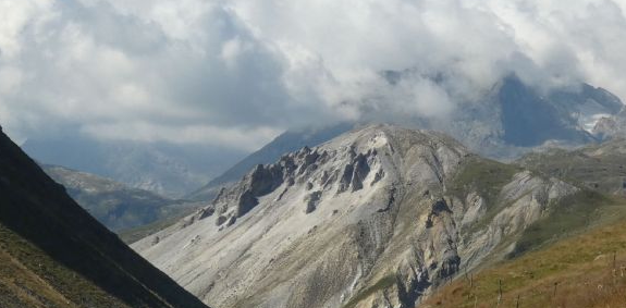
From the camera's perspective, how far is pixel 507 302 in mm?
40929

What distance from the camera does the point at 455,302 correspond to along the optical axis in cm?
4944

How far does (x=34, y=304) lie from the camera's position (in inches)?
2356

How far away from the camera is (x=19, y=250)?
79.0 meters

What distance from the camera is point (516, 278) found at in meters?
49.9

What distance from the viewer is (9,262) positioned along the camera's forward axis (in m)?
70.3

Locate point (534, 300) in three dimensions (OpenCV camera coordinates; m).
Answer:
(11.05, 7.34, 38.14)

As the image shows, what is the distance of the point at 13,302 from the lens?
186 feet

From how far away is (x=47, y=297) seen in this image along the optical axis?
66.2 m

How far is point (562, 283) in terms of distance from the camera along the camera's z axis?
40.4 m

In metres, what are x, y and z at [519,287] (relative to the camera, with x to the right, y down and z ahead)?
(12.42, 8.03, 45.81)
